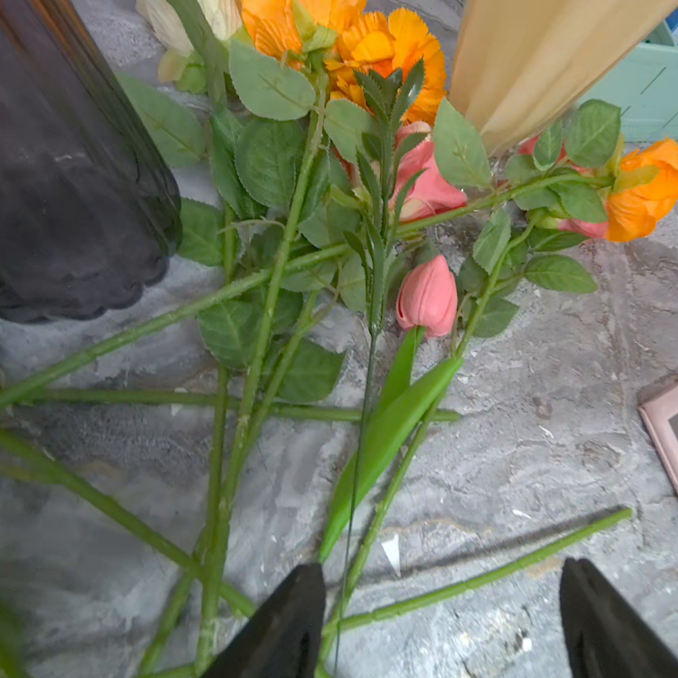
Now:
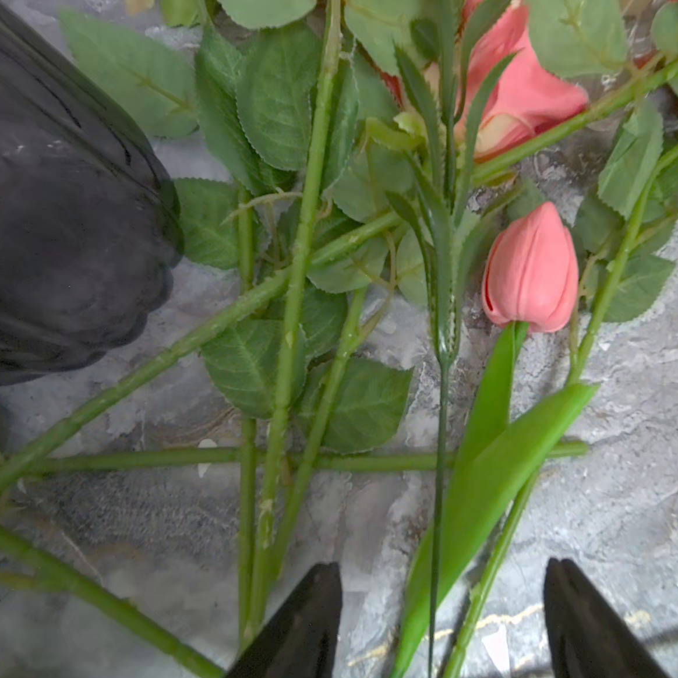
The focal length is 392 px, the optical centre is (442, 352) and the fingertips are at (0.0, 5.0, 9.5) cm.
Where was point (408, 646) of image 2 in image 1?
[326, 546]
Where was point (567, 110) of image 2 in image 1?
[455, 203]
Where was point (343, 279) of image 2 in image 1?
[302, 283]
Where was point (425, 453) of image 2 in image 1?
[350, 410]
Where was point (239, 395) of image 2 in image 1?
[221, 350]
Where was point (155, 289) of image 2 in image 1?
[155, 272]
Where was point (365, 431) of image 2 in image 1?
[307, 391]
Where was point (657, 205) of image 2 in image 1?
[508, 269]
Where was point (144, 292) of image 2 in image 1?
[145, 273]
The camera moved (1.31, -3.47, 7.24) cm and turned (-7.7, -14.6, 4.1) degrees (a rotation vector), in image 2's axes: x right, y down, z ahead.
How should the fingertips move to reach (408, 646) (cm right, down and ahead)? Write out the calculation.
Same point in image 1: (326, 546)
Lens distortion: small
Without the rotation = (326, 546) rotated by (7.7, 14.6, -4.1) degrees = (443, 482)
Shift in y = 482 - 646 = -164 px
Pixels from centre = 482 - 352 = 130 px
Depth = (focal length * move down - pixels from centre * move ahead) / shift = (392 * (-3.47) - 130 * 7.24) / (-164) = (-1360.24 - 941.2) / (-164) = -2301.44 / (-164) = 14.0 cm
Right of the camera ≈ -1.2 cm
Down from the camera ≈ 9.8 cm
From the fingertips = (right, down, depth) - fingertips = (-1.2, 9.8, 14.0) - (0.0, 5.0, 9.5) = (-1.2, 4.8, 4.5) cm
Between the fingers? no
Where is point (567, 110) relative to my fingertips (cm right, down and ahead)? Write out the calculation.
Same point in image 1: (455, 203)
Lens distortion: small
Without the rotation = (455, 203) rotated by (7.7, 14.6, -4.1) degrees = (548, 127)
Shift in x = 548 - 567 = -19 px
Pixels from centre = 548 - 442 = 106 px
Depth = (focal length * move right - pixels from centre * move ahead) / shift = (392 * 1.31 - 106 * 7.24) / (-19) = (513.52 - 767.44) / (-19) = -253.92 / (-19) = 13.4 cm
Right of the camera ≈ 4.3 cm
Down from the camera ≈ -7.8 cm
From the fingertips = (right, down, depth) - fingertips = (4.3, -7.8, 13.4) - (0.0, 5.0, 9.5) = (4.3, -12.8, 3.9) cm
Between the fingers? no
